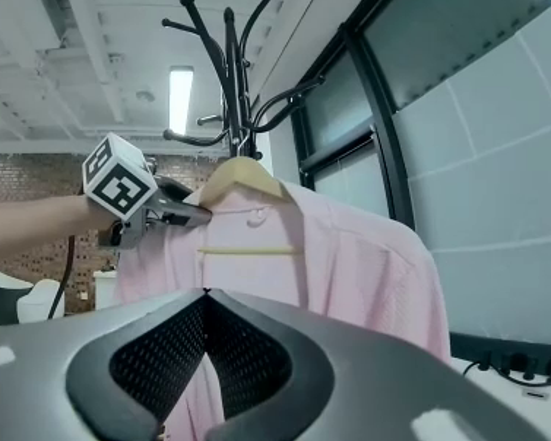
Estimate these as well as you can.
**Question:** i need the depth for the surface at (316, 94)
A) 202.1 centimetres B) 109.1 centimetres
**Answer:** A

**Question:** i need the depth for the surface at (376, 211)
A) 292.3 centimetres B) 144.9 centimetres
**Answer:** B

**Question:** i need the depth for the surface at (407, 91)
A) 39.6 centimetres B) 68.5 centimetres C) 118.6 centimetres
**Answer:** C

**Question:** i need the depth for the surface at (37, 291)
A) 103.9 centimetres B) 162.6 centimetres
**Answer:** B

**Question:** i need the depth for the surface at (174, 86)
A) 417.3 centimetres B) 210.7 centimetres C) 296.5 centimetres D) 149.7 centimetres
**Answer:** D

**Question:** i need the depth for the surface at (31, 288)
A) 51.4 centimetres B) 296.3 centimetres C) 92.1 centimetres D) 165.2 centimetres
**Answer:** D

